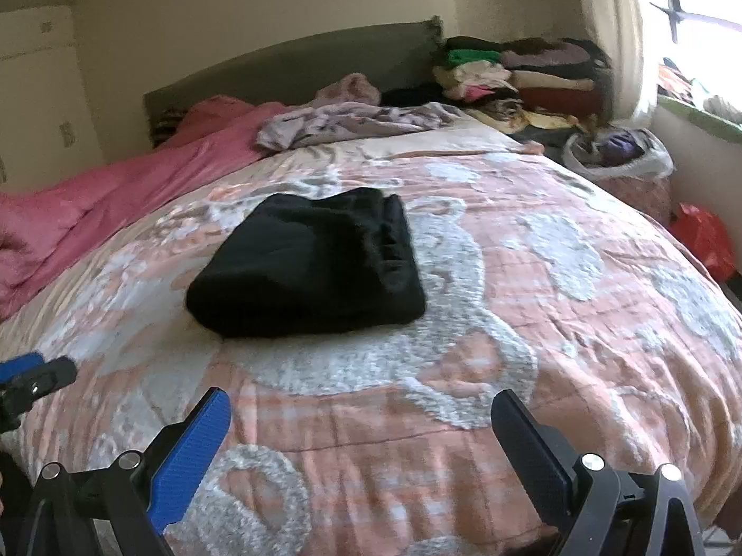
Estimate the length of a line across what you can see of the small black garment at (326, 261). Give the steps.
True size ≈ 18.9 cm
Edge pixels: (201, 271), (413, 255)
Size in pixels = sqrt((413 - 201)^2 + (271 - 255)^2) = 213 px
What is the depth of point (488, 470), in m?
0.161
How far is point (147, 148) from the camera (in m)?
2.006
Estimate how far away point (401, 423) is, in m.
0.194
